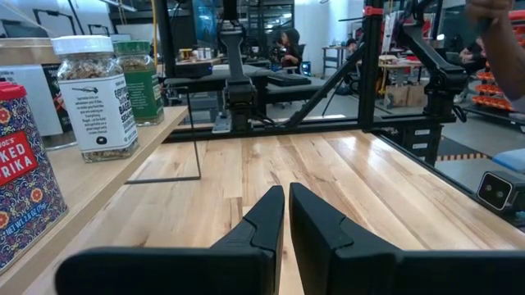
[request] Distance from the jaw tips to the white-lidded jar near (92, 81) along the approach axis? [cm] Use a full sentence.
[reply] In the pointing direction, the distance still to close between the jaws and the white-lidded jar near (92, 81) is 13.1 cm.
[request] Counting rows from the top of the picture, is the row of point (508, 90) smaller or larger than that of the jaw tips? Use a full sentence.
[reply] The row number is smaller for point (508, 90).
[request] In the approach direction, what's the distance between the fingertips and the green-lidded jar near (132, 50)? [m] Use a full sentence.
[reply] Along where the gripper points, the separation between its tips and the green-lidded jar near (132, 50) is 0.275 m.
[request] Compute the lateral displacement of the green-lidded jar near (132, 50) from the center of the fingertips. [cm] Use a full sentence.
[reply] The TCP must translate sideways to align with the green-lidded jar near (132, 50), by 18.6 cm left.
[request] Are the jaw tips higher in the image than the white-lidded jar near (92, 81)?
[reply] No.
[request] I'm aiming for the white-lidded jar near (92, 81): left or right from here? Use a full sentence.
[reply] In the photo, the white-lidded jar near (92, 81) is found to the left of the gripper.
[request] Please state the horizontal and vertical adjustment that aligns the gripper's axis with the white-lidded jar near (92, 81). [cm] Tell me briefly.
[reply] Shift 15.6 cm left and 3.4 cm up.
